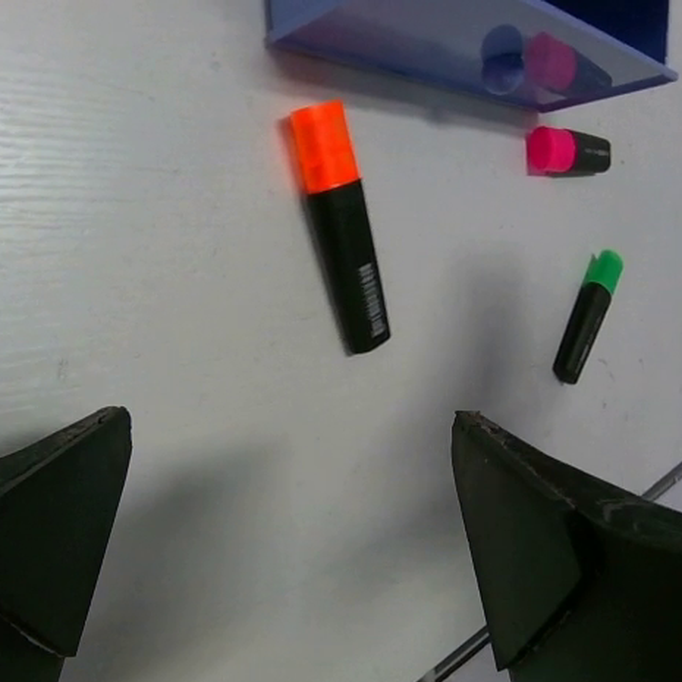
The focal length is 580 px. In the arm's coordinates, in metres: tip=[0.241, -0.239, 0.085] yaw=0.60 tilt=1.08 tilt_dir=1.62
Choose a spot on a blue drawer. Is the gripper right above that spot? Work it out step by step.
Blue drawer: pixel (536, 55)
Where the gripper would land: (152, 401)
Error right in the picture ≈ 0.162 m
Error up in the picture ≈ 0.153 m
Picture right, in the arm's axes = (cos(yaw), sin(yaw)) = (cos(0.60), sin(0.60)) = (0.825, 0.565)
Picture up, in the arm's axes = (-sin(yaw), cos(yaw)) = (-0.565, 0.825)
Move = error right * picture right + error up * picture up = 0.162 * (0.825, 0.565) + 0.153 * (-0.565, 0.825) = (0.047, 0.218) m
New position = tip + move = (0.241, -0.239) + (0.047, 0.218) = (0.288, -0.021) m
Distance to move = sqrt(0.047^2 + 0.218^2) = 0.223 m
Lined up (within 0.02 m)? 0.223 >= 0.02, so no
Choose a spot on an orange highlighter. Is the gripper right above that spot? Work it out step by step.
Orange highlighter: pixel (321, 131)
Where the gripper would land: (152, 401)
Error right in the picture ≈ 0.063 m
Error up in the picture ≈ 0.104 m
Picture right, in the arm's axes = (cos(yaw), sin(yaw)) = (cos(0.60), sin(0.60)) = (0.825, 0.565)
Picture up, in the arm's axes = (-sin(yaw), cos(yaw)) = (-0.565, 0.825)
Move = error right * picture right + error up * picture up = 0.063 * (0.825, 0.565) + 0.104 * (-0.565, 0.825) = (-0.007, 0.121) m
New position = tip + move = (0.241, -0.239) + (-0.007, 0.121) = (0.234, -0.118) m
Distance to move = sqrt((-0.007)^2 + 0.121^2) = 0.121 m
Lined up (within 0.02 m)? 0.121 >= 0.02, so no
